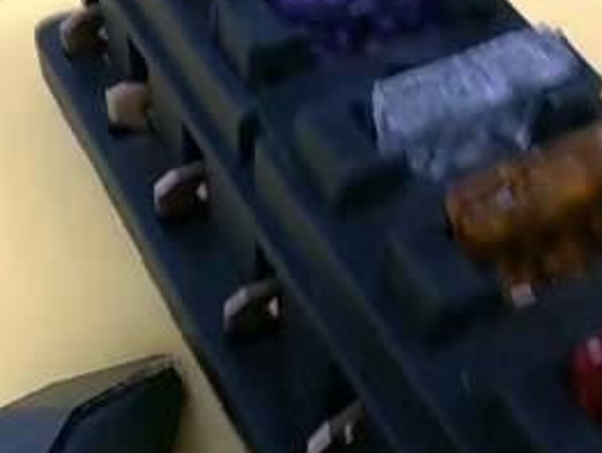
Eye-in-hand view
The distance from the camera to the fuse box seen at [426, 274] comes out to 74 mm.
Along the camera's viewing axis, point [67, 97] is 122 mm out.
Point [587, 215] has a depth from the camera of 80 mm.
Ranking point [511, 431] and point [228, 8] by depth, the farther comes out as point [228, 8].
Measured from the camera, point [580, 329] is 74 mm away.
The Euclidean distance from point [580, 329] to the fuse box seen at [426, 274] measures 14 mm.
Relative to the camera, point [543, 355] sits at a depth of 72 mm.
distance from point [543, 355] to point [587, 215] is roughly 15 mm
